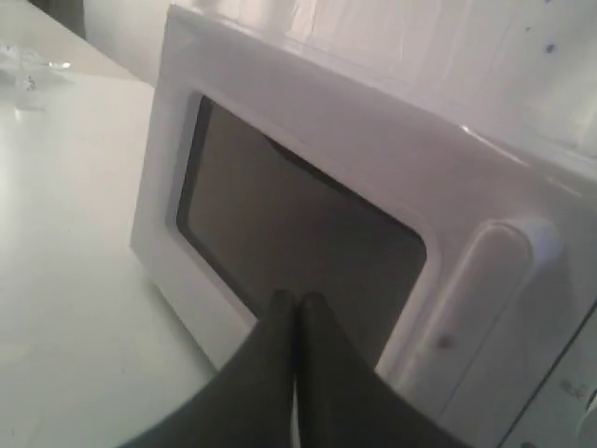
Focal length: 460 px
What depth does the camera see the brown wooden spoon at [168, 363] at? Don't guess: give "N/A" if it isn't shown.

N/A

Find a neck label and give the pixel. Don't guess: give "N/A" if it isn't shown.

N/A

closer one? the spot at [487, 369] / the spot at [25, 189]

The spot at [487, 369].

